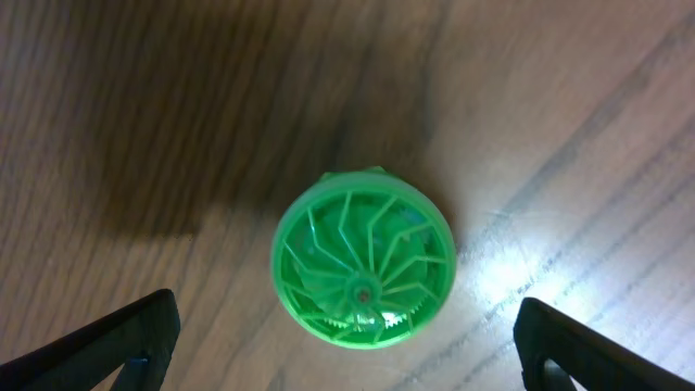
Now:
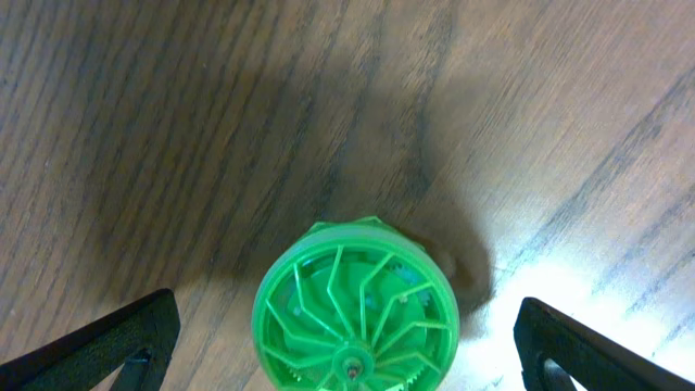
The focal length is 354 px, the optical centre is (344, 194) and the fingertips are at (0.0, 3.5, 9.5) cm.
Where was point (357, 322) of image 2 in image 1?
[366, 258]
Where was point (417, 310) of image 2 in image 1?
[419, 246]
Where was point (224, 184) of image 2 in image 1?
[238, 139]
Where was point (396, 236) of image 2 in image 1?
[399, 182]
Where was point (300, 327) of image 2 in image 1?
[315, 264]
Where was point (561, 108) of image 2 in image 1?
[556, 62]
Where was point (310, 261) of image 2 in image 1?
[321, 205]
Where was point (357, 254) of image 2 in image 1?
[364, 198]
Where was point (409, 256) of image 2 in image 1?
[412, 199]
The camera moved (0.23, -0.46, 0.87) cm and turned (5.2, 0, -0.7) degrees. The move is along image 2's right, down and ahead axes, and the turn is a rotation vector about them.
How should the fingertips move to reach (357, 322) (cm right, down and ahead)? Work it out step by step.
Match in image 1: (366, 258)
Lens distortion: small
Without the rotation = (366, 258) rotated by (-5.2, 0, 0.7) degrees = (365, 292)
Parallax in y = 292 − 322 = -30 px
Pixels from centre = 292 − 194 = 98 px
Depth = (focal length × move down − pixels from centre × move ahead) / parallax = (354 × (-0.46) − 98 × 0.87) / (-30) = (-162.84 − 85.26) / (-30) = -248.1 / (-30) = 8.3 cm
Right of the camera = (x − centre x) × depth / focal length = (357 − 344) × 8.3 / 354 = 0.3 cm
Down from the camera = (y − centre y) × depth / focal length = (322 − 194) × 8.3 / 354 = 3.0 cm
Offset = (right, down, depth) − fingertips = (0.3, 3.0, 8.3) − (0.0, 3.5, 9.5) = (0.3, -0.5, -1.2) cm
Between the fingers? yes
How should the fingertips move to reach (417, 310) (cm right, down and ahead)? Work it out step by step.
Match in image 1: (419, 246)
Lens distortion: small
Without the rotation = (419, 246) rotated by (-5.2, 0, 0.7) degrees = (419, 280)
Parallax in y = 280 − 310 = -30 px
Pixels from centre = 280 − 194 = 86 px
Depth = (focal length × move down − pixels from centre × move ahead) / parallax = (354 × (-0.46) − 86 × 0.87) / (-30) = (-162.84 − 74.82) / (-30) = -237.66 / (-30) = 7.9 cm
Right of the camera = (x − centre x) × depth / focal length = (417 − 344) × 7.9 / 354 = 1.6 cm
Down from the camera = (y − centre y) × depth / focal length = (310 − 194) × 7.9 / 354 = 2.6 cm
Offset = (right, down, depth) − fingertips = (1.6, 2.6, 7.9) − (0.0, 3.5, 9.5) = (1.6, -0.9, -1.6) cm
Between the fingers? maybe
